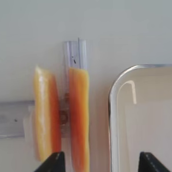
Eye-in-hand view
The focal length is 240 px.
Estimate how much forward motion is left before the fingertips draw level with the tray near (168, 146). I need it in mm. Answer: Around 107 millimetres.
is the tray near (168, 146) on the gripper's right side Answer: Yep.
